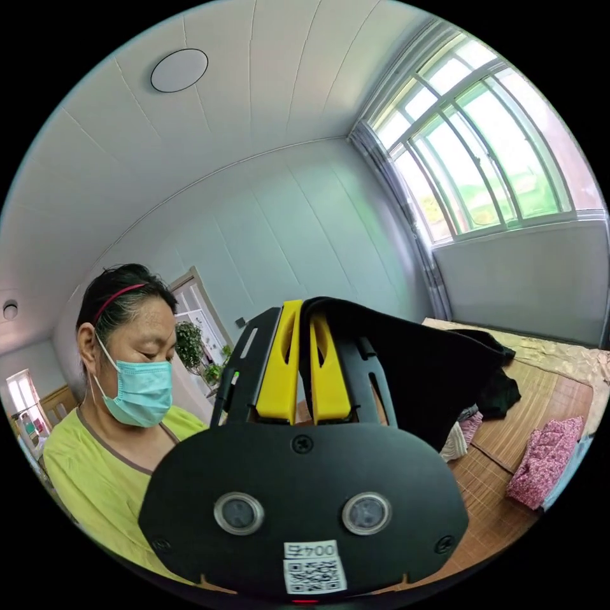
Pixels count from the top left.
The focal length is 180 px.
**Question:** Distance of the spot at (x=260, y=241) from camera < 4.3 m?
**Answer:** Yes

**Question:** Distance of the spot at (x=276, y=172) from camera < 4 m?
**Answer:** Yes

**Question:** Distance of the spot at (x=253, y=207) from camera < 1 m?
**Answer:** No

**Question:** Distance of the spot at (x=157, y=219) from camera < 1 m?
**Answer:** No

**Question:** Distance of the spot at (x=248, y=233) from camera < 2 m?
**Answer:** No

